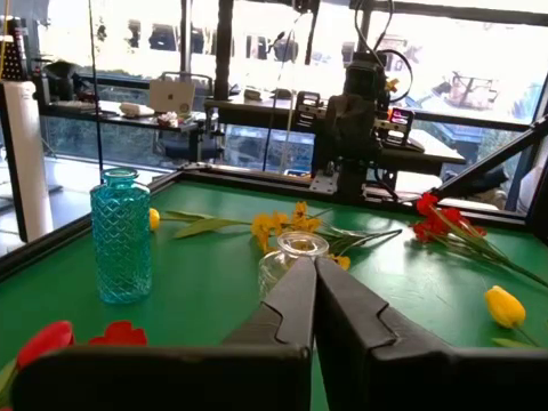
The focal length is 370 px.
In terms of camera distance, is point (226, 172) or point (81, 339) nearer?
point (81, 339)

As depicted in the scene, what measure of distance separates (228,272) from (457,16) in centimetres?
352.9

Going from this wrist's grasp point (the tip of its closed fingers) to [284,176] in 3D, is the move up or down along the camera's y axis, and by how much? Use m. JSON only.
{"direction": "up", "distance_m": 0.086}

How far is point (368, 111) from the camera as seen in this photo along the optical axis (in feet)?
1.746

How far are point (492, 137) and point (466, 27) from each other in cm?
99.5

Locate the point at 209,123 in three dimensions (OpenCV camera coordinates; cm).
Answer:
(-21.5, -27.2, 124.3)

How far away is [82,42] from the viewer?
341.7 cm

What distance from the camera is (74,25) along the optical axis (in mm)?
3378

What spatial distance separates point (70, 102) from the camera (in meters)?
2.365

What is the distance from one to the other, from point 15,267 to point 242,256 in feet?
0.872

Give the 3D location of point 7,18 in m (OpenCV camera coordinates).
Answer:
(-1.407, -0.985, 1.970)

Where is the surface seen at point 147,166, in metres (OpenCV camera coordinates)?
(-1.154, -0.359, 3.410)

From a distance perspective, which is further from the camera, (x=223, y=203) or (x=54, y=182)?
(x=54, y=182)

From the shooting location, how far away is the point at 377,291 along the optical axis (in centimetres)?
45.8

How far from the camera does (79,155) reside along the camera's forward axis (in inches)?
138.48

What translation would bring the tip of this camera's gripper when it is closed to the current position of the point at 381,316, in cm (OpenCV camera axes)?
(0.8, 0.0, -4.1)

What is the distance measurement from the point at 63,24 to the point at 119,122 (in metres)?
2.020

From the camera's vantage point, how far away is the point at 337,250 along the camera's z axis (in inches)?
21.79

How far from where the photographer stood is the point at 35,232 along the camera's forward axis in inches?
84.95

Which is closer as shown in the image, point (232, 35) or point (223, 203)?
point (223, 203)

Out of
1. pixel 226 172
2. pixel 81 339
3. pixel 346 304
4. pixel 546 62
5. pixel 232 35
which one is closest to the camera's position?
pixel 346 304

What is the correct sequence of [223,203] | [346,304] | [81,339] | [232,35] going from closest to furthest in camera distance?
[346,304] < [81,339] < [223,203] < [232,35]

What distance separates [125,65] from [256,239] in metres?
3.455

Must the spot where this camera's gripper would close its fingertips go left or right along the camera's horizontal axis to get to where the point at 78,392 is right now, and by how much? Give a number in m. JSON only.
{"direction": "left", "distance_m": 0.032}

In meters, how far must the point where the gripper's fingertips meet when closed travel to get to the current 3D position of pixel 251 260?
0.401

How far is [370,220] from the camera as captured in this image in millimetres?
690

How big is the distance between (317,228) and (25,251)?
15.87 inches
